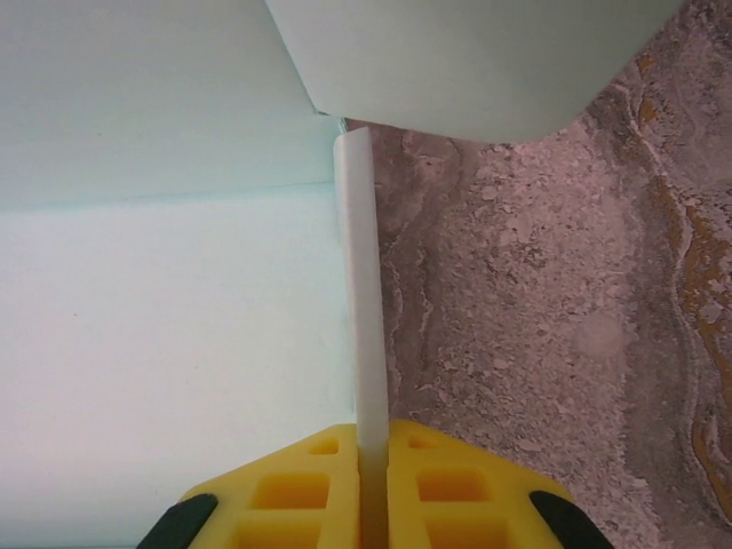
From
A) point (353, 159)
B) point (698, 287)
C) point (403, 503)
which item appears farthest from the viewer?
point (698, 287)

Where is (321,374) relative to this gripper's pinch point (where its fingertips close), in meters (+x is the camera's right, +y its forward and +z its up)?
(-0.014, 0.029, 0.008)

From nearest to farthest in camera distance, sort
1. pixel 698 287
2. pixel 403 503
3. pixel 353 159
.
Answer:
pixel 403 503
pixel 353 159
pixel 698 287

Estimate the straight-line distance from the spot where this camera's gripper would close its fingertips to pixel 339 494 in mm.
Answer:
30

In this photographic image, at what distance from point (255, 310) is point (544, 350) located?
79 millimetres

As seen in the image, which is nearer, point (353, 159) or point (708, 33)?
point (353, 159)

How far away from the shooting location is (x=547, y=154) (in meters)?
0.119

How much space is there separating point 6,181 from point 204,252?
0.051 metres

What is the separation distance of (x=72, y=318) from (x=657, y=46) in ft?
0.585

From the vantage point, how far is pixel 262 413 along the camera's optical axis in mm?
123

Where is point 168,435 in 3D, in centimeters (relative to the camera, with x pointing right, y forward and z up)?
(-5.6, 12.5, -4.5)

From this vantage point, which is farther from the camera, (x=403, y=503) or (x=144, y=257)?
(x=144, y=257)

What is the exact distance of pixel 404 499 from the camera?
6.2cm

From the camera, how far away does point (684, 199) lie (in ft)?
0.382

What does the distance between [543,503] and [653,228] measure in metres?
0.088

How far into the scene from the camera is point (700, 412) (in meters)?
0.115

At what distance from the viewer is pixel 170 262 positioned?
0.411ft

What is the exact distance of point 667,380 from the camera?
11.6cm

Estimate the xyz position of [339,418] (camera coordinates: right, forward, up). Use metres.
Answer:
(-0.008, 0.122, -0.039)

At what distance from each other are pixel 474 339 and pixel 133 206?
10.2cm

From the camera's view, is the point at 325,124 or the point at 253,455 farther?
the point at 253,455

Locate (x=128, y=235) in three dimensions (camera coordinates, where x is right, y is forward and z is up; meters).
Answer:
(-0.068, 0.126, 0.011)

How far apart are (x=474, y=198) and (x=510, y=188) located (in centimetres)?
1.0

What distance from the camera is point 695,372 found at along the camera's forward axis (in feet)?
0.379

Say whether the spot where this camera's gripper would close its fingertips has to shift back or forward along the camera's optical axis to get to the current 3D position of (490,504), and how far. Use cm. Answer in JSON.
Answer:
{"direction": "back", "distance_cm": 3.2}

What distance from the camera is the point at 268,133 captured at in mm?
96

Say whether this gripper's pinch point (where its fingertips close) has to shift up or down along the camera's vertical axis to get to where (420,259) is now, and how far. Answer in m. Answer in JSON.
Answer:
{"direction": "up", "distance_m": 0.040}
